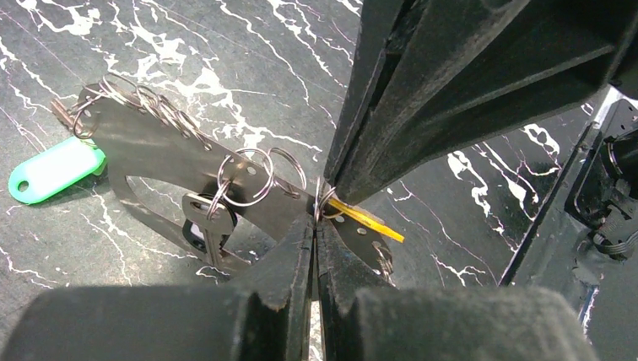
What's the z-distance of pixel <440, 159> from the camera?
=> 0.285 m
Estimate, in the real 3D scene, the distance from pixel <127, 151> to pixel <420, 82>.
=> 0.127 m
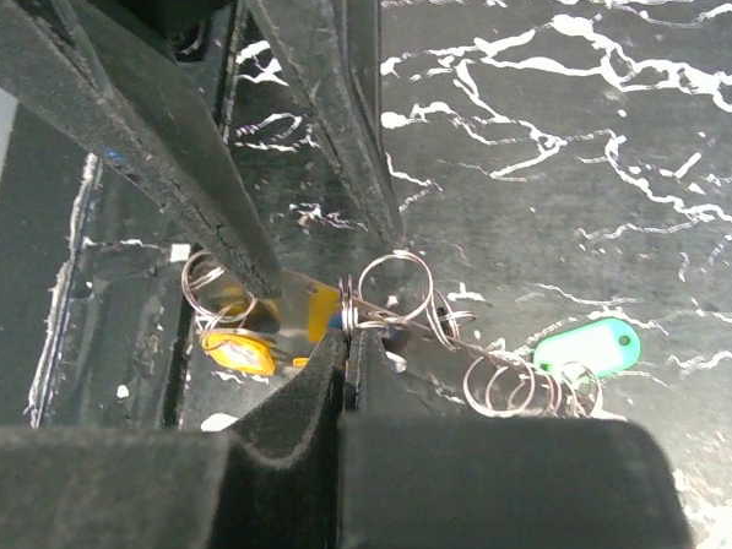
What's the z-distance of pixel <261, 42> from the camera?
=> 0.304 m
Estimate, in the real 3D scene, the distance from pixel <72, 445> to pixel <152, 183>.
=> 0.084 m
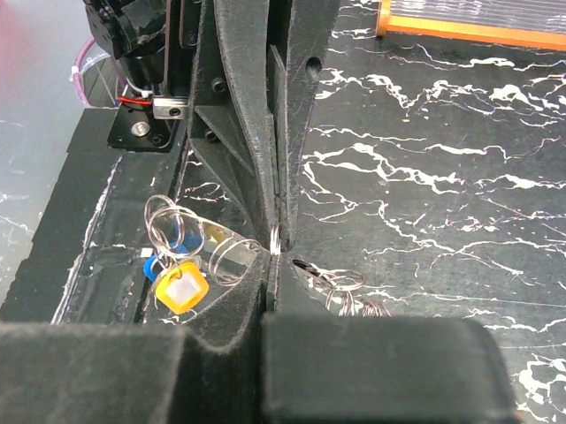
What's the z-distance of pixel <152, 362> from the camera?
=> 0.033 m
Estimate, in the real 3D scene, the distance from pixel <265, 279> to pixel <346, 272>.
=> 0.228 m
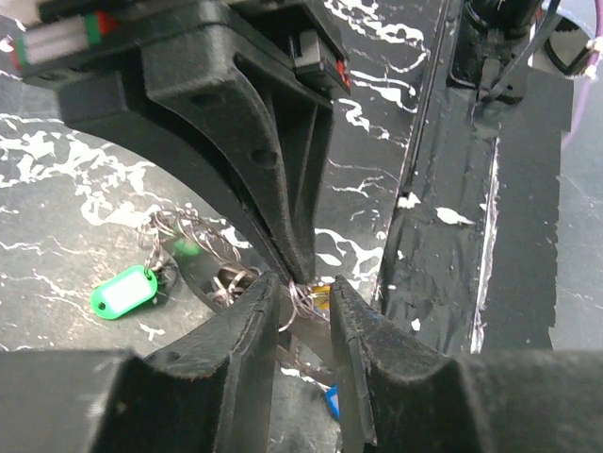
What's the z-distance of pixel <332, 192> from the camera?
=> 0.310 m
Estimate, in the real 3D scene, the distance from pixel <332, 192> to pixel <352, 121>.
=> 0.071 m
